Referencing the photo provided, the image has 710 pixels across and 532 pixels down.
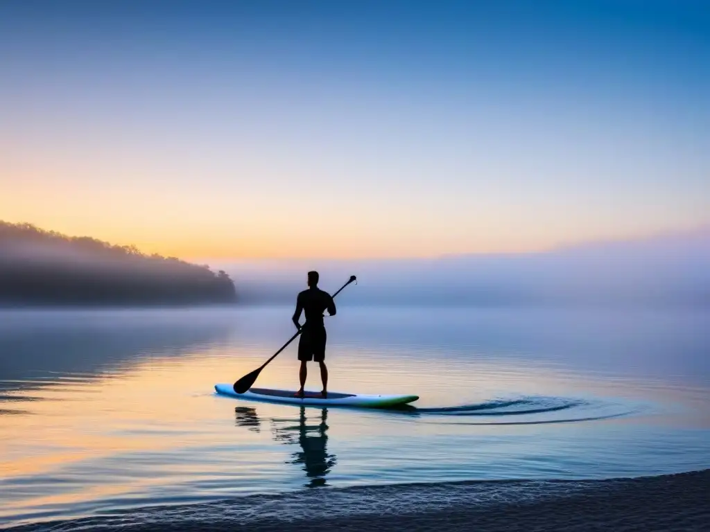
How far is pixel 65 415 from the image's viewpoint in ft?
47.3

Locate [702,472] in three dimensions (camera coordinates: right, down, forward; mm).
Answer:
(4227, 2507, 8992)

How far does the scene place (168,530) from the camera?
626 cm

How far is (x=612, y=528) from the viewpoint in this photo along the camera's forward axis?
20.9 ft

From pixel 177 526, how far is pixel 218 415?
27.3 feet

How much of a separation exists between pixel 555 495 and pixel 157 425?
7.96 m

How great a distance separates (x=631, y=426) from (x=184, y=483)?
8906mm

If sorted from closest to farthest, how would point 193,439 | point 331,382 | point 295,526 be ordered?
point 295,526
point 193,439
point 331,382

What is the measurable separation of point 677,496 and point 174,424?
8.81 meters

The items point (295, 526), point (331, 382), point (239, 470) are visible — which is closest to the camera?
point (295, 526)

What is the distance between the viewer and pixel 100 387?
19672 millimetres

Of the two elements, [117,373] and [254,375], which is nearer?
[254,375]

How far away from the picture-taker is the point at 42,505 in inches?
298

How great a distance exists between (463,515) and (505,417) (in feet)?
26.7

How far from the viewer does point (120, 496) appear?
312 inches

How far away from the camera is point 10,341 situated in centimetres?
4478

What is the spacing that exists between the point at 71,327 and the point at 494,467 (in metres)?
67.0

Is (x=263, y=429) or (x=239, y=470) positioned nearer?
(x=239, y=470)

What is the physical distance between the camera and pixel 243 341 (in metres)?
47.2

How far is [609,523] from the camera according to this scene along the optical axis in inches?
257

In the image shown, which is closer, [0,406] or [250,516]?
[250,516]

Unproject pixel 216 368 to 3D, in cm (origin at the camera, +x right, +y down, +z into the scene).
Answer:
(-482, 359, 2577)

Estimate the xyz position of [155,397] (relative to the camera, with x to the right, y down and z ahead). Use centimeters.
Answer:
(-474, 312, 1759)
